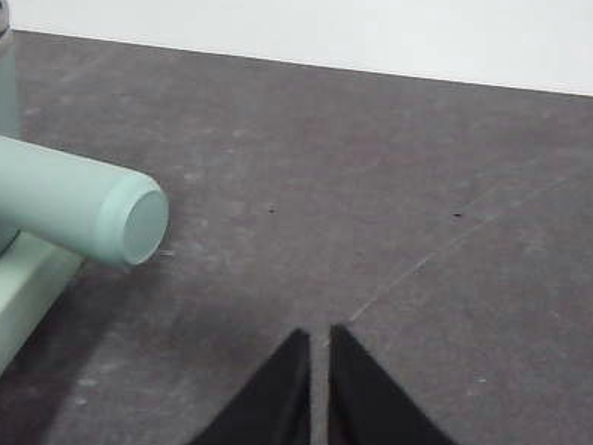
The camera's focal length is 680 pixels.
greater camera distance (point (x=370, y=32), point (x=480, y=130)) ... point (x=370, y=32)
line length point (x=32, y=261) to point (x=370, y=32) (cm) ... 50.0
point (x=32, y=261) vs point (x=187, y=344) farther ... point (x=187, y=344)
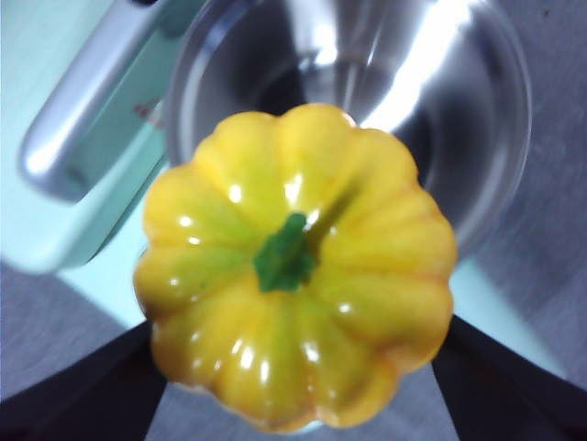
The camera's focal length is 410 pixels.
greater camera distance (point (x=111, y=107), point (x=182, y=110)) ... point (x=111, y=107)
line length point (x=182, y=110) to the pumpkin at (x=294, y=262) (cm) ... 12.6
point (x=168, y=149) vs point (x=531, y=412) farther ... point (x=168, y=149)
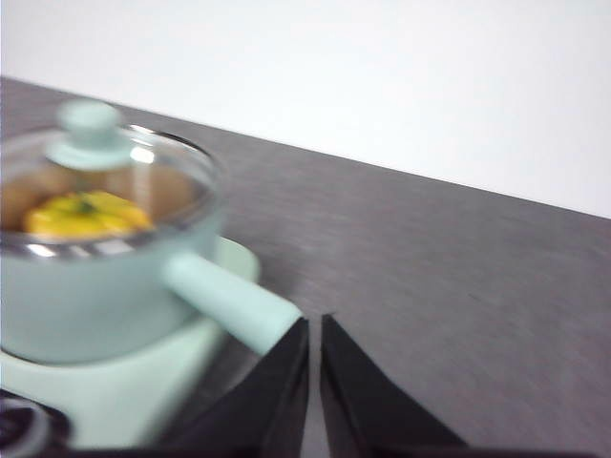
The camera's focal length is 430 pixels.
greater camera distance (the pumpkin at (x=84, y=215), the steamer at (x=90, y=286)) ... pumpkin
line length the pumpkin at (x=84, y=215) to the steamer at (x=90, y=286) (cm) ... 9.2
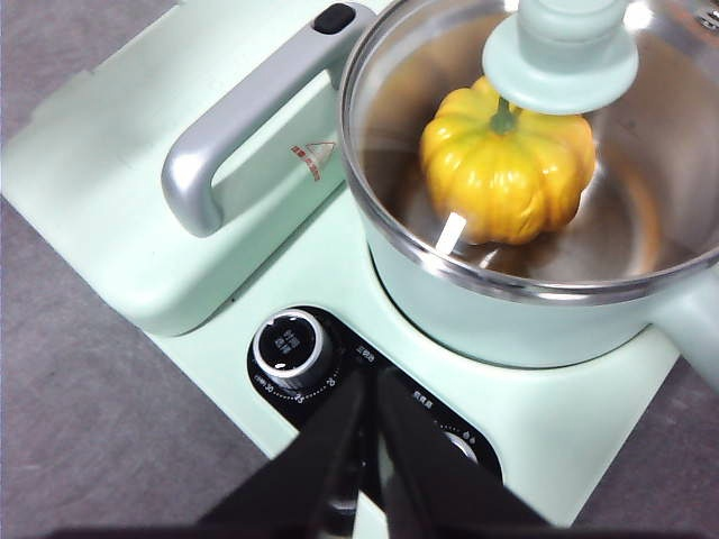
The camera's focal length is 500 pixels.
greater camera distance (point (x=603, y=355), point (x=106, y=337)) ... point (x=106, y=337)
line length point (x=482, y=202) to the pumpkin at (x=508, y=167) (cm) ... 1.9
